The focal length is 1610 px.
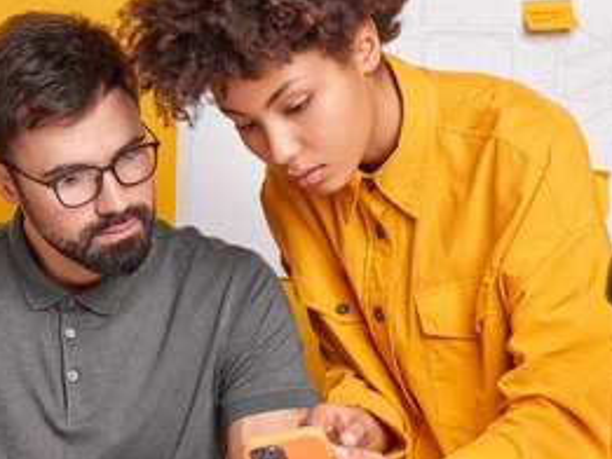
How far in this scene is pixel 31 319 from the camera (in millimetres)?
2294

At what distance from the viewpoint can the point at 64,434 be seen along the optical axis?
2250 mm

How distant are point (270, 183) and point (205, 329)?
229 millimetres

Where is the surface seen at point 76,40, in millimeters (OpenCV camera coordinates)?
(-318, -261, 2223)

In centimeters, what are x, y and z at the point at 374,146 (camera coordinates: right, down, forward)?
(9, -11, 215)

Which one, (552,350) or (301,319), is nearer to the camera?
(552,350)

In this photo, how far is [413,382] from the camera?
2.19m

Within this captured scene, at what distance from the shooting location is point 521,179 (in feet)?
6.70

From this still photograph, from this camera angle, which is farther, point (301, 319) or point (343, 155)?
point (301, 319)

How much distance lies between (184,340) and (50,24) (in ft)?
1.60

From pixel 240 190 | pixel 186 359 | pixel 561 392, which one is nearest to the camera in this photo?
pixel 561 392

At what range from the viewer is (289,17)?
76.9 inches

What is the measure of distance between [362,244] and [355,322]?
12cm

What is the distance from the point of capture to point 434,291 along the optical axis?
7.00 feet

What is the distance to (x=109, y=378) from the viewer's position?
228 cm

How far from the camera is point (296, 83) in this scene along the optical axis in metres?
1.96

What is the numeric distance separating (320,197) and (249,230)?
789mm

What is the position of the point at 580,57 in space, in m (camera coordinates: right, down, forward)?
(0.51, -0.32, 3.07)

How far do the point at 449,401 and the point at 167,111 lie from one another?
1.78 feet

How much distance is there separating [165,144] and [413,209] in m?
0.98

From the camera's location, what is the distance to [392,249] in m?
2.17

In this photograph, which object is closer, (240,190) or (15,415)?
(15,415)

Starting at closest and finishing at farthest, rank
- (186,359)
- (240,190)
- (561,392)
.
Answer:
(561,392) → (186,359) → (240,190)
